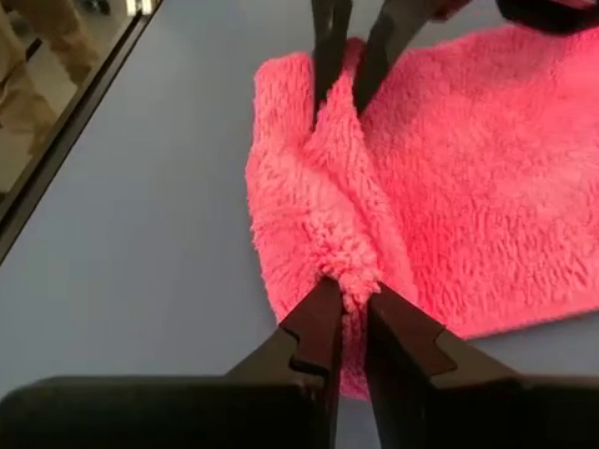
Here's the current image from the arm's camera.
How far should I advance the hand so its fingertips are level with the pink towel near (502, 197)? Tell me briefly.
0.052 m in the pointing direction.

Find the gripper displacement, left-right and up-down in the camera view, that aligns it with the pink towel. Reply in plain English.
0.062 m right and 0.012 m up to line up with the pink towel.

